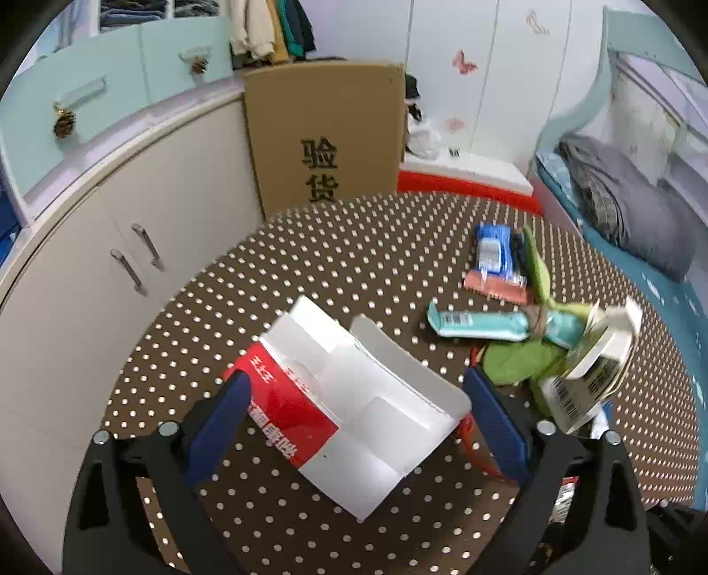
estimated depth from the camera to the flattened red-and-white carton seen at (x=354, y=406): 12 cm
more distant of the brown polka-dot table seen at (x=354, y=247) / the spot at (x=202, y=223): the spot at (x=202, y=223)
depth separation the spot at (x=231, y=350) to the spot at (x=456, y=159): 98 cm
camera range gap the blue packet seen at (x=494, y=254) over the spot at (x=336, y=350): 5 cm
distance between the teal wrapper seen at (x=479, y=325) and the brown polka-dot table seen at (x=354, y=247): 12 cm
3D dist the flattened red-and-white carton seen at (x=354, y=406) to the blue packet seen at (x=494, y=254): 15 cm
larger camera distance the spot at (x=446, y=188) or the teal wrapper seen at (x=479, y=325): the spot at (x=446, y=188)
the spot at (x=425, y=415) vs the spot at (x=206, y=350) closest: the spot at (x=425, y=415)
